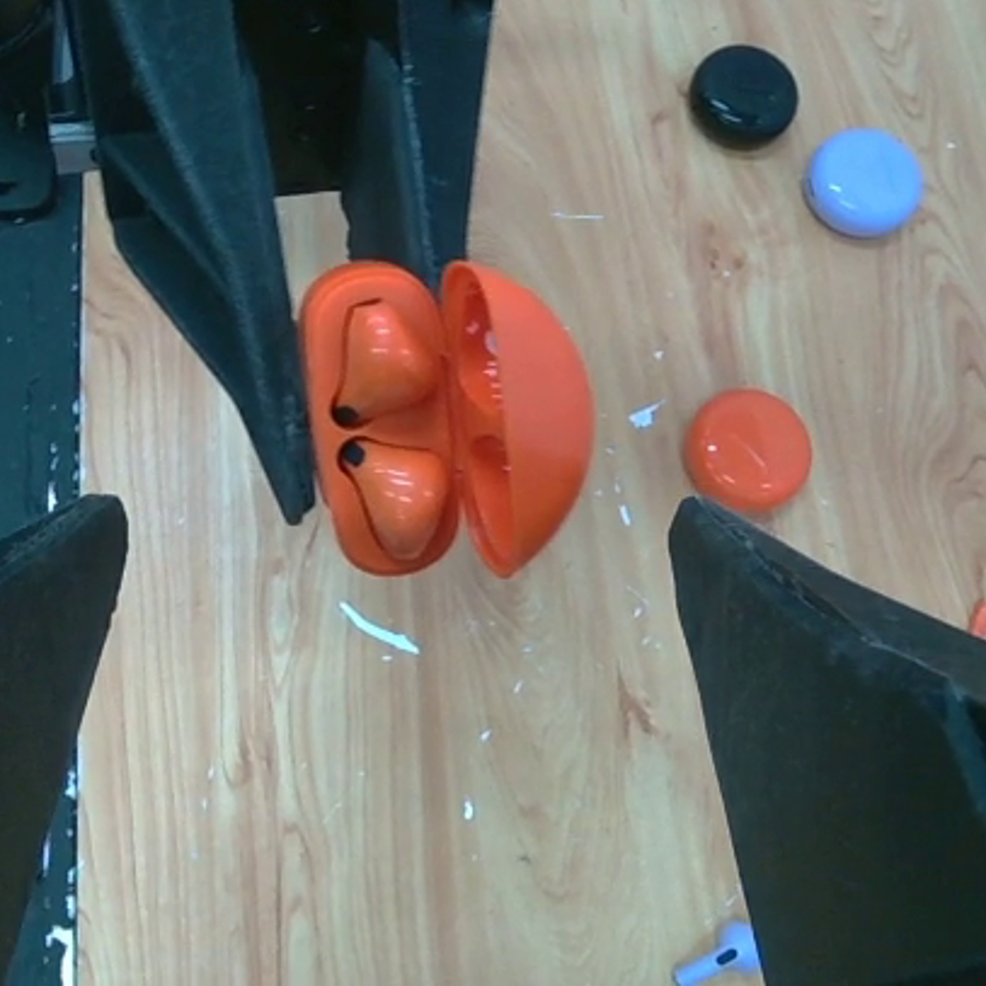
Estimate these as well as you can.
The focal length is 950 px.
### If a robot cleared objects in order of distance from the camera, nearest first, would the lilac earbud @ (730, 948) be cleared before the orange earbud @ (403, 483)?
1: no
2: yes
1

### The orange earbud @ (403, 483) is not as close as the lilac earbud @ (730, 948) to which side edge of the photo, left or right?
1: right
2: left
1

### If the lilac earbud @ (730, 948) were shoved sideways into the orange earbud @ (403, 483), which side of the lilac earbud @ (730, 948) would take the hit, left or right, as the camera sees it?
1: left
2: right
1

